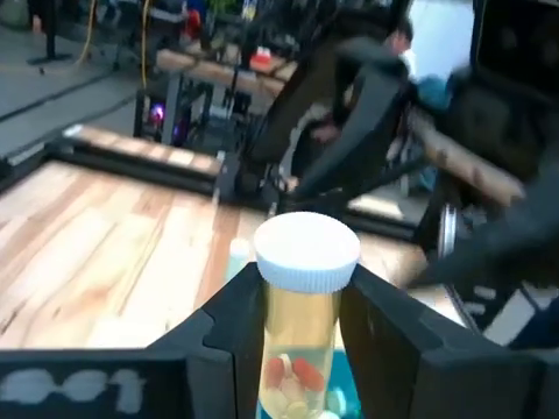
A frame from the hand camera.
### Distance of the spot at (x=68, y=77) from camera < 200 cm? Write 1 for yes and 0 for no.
0

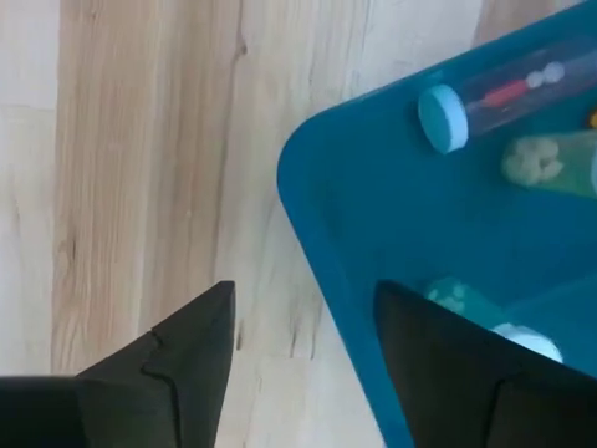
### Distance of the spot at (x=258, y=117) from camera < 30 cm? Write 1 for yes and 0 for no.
1

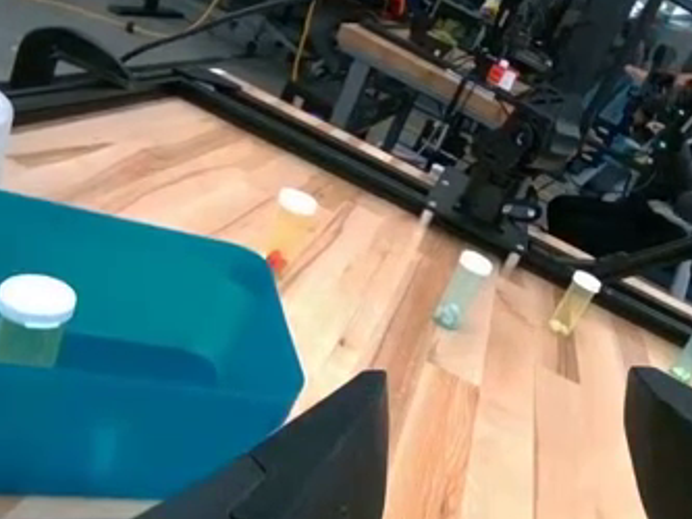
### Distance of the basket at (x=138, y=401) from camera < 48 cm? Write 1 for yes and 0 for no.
1

